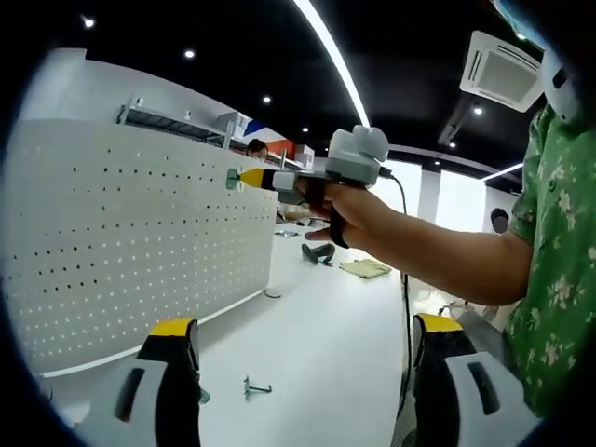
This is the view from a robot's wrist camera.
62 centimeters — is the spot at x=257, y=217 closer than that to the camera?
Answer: Yes
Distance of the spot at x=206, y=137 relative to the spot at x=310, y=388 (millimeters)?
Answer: 3192 millimeters
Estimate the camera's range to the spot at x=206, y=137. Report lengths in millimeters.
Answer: 2527 millimeters
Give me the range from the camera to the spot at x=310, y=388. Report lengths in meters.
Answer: 0.245 meters
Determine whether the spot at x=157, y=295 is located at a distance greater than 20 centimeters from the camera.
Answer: Yes
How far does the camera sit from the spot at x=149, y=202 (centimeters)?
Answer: 23.1 centimeters
